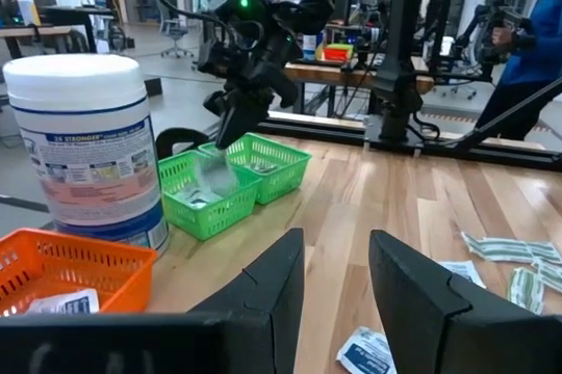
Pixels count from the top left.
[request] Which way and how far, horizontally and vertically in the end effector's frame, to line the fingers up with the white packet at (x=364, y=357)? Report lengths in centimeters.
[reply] Aligning the claw with the white packet at (x=364, y=357) in gripper coordinates takes 3.5 centimeters to the right and 18.2 centimeters down.
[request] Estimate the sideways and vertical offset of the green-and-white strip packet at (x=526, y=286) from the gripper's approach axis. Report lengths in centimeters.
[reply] Move the gripper 23.2 centimeters to the right and 17.7 centimeters down.
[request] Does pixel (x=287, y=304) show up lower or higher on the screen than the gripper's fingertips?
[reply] In the 2D image, pixel (x=287, y=304) appears lower than the gripper's fingertips.
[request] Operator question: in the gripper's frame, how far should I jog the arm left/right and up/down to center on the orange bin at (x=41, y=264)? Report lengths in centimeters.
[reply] The sideways and vertical offset from the gripper's axis to the orange bin at (x=41, y=264) is 29.0 centimeters to the left and 13.4 centimeters down.
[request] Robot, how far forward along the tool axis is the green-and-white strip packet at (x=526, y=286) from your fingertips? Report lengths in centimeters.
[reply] 22.5 centimeters forward.
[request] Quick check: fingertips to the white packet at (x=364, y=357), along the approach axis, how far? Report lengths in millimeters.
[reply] Close to 130 millimeters.
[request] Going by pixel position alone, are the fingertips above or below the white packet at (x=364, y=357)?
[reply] In the picture, the fingertips are above the white packet at (x=364, y=357).
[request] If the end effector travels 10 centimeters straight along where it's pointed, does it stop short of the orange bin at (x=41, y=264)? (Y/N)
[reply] Y
